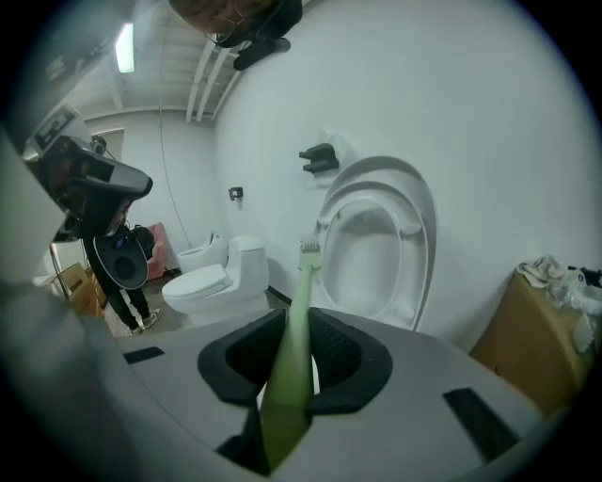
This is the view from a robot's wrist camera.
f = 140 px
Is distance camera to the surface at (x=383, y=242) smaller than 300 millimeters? No
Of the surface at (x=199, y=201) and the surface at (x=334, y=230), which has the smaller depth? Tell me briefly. The surface at (x=334, y=230) is the nearer one.
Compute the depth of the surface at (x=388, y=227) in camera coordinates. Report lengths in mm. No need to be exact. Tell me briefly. Roughly 353 millimeters from the viewpoint.
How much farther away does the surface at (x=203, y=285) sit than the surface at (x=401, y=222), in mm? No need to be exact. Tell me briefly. The surface at (x=203, y=285) is 431 millimeters farther back.
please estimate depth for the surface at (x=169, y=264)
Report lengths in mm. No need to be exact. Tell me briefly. The camera is 1723 millimeters from the surface at (x=169, y=264).
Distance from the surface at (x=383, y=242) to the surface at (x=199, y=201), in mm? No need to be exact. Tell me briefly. Around 2511 millimeters, point to point.
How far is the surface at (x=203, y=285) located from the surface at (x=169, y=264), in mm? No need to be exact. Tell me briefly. Straight line: 1766 millimeters.
